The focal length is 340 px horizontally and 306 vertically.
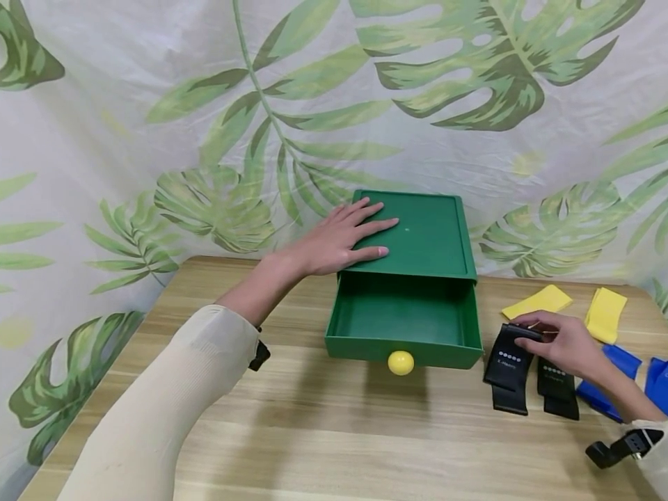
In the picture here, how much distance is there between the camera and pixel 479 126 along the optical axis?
0.453 m

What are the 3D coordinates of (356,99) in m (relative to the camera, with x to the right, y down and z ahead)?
(0.031, -0.228, 0.458)

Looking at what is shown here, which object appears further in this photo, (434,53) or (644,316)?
(644,316)

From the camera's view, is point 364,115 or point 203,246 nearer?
point 364,115

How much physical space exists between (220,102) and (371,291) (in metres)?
0.349

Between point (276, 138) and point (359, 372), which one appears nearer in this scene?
point (276, 138)

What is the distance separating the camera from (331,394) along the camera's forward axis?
545 mm

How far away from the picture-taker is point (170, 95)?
1.428ft

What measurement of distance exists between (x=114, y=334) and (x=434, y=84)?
28.38 inches

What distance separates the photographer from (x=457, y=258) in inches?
17.93

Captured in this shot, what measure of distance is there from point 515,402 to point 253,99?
0.632 metres

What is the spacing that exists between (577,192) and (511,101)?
0.238 meters

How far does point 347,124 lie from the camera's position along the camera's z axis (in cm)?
49.1

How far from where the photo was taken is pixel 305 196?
600mm

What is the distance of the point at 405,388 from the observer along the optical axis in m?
0.540

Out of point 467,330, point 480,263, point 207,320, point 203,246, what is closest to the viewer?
point 207,320

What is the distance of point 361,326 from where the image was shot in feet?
1.497

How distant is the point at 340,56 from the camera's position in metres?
0.414

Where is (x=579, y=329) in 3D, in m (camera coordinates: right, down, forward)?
(0.348, 0.125, 0.442)

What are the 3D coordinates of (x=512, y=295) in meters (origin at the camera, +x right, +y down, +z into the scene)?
(0.358, 0.101, 0.643)

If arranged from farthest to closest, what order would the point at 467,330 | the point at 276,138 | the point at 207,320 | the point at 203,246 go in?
the point at 203,246, the point at 276,138, the point at 467,330, the point at 207,320

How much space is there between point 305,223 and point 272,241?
0.093 metres

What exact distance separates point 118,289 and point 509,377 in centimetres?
71.4
